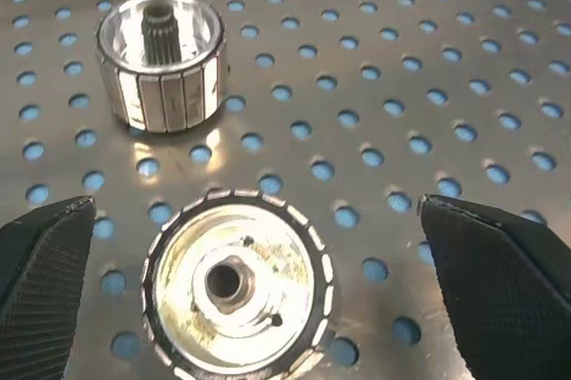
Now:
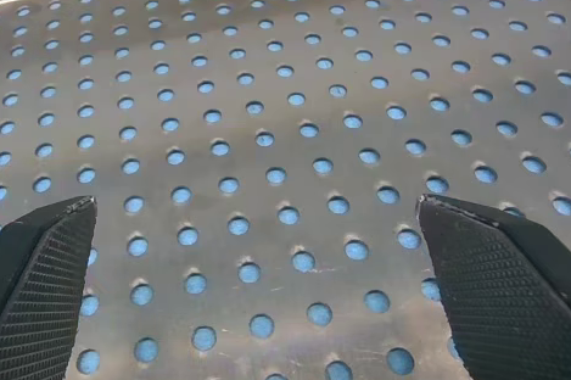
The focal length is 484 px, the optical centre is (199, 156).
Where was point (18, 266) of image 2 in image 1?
on the gripper
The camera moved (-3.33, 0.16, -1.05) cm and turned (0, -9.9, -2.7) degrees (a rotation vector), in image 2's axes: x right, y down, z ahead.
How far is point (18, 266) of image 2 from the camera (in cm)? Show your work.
In image 1: it moves with the camera, so can't triangulate
Estimated depth ≈ 6.8 cm
